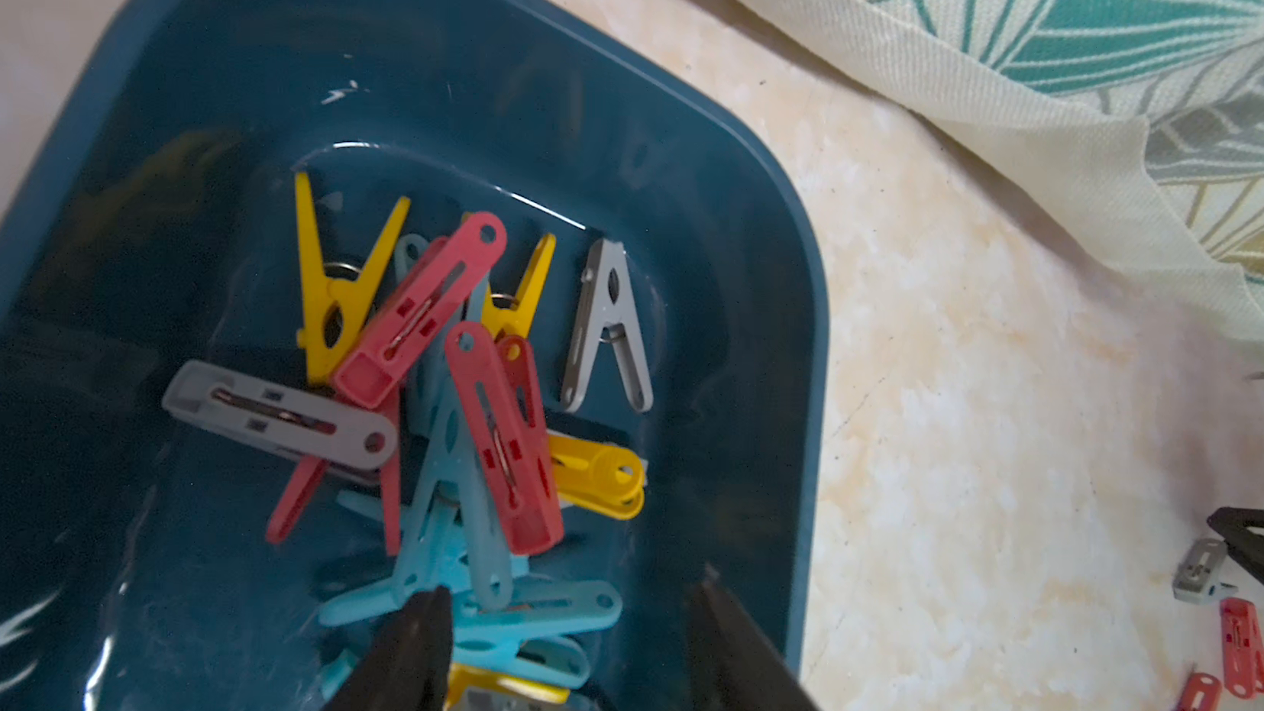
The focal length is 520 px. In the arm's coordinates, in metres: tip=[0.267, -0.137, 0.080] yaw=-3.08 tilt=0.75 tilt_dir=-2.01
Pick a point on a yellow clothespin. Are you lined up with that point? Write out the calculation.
Yellow clothespin: pixel (596, 470)
Where the gripper would land, going straight down: (510, 571)
Gap right in the picture ≈ 0.023 m
Gap up in the picture ≈ 0.022 m
Picture right, in the arm's axes = (cos(yaw), sin(yaw)) = (cos(-3.08), sin(-3.08)) = (-0.998, -0.062)
Picture up, in the arm's axes = (-sin(yaw), cos(yaw)) = (0.062, -0.998)
Move = gap right × picture right + gap up × picture up = 0.023 × (-0.998, -0.062) + 0.022 × (0.062, -0.998) = (-0.022, -0.023) m
Goal = tip + move = (0.267, -0.137) + (-0.022, -0.023) = (0.245, -0.160) m
Distance to move = √((-0.022)² + (-0.023)²) = 0.032 m
Lined up (within 0.02 m)? 0.032 ≥ 0.02, so no
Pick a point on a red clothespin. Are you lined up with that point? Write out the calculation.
Red clothespin: pixel (494, 371)
Where the gripper would land, going straight down: (510, 571)
Gap right in the picture ≈ -0.006 m
Gap up in the picture ≈ 0.044 m
Picture right, in the arm's axes = (cos(yaw), sin(yaw)) = (cos(-3.08), sin(-3.08)) = (-0.998, -0.062)
Picture up, in the arm's axes = (-sin(yaw), cos(yaw)) = (0.062, -0.998)
Move = gap right × picture right + gap up × picture up = -0.006 × (-0.998, -0.062) + 0.044 × (0.062, -0.998) = (0.009, -0.044) m
Goal = tip + move = (0.267, -0.137) + (0.009, -0.044) = (0.276, -0.181) m
Distance to move = √(0.009² + (-0.044)²) = 0.045 m
Lined up (within 0.02 m)? 0.045 ≥ 0.02, so no
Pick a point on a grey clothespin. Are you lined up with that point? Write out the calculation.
Grey clothespin: pixel (606, 320)
Where the gripper would land, going straight down: (510, 571)
Gap right in the picture ≈ 0.039 m
Gap up in the picture ≈ 0.065 m
Picture right, in the arm's axes = (cos(yaw), sin(yaw)) = (cos(-3.08), sin(-3.08)) = (-0.998, -0.062)
Picture up, in the arm's axes = (-sin(yaw), cos(yaw)) = (0.062, -0.998)
Move = gap right × picture right + gap up × picture up = 0.039 × (-0.998, -0.062) + 0.065 × (0.062, -0.998) = (-0.035, -0.067) m
Goal = tip + move = (0.267, -0.137) + (-0.035, -0.067) = (0.232, -0.204) m
Distance to move = √((-0.035)² + (-0.067)²) = 0.076 m
Lined up (within 0.02 m)? 0.076 ≥ 0.02, so no
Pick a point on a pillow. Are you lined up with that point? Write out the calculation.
Pillow: pixel (1070, 11)
Where the gripper would land, going straight down: (510, 571)
Gap right in the picture ≈ 0.139 m
Gap up in the picture ≈ 0.139 m
Picture right, in the arm's axes = (cos(yaw), sin(yaw)) = (cos(-3.08), sin(-3.08)) = (-0.998, -0.062)
Picture up, in the arm's axes = (-sin(yaw), cos(yaw)) = (0.062, -0.998)
Move = gap right × picture right + gap up × picture up = 0.139 × (-0.998, -0.062) + 0.139 × (0.062, -0.998) = (-0.130, -0.147) m
Goal = tip + move = (0.267, -0.137) + (-0.130, -0.147) = (0.137, -0.284) m
Distance to move = √((-0.130)² + (-0.147)²) = 0.196 m
Lined up (within 0.02 m)? 0.196 ≥ 0.02, so no
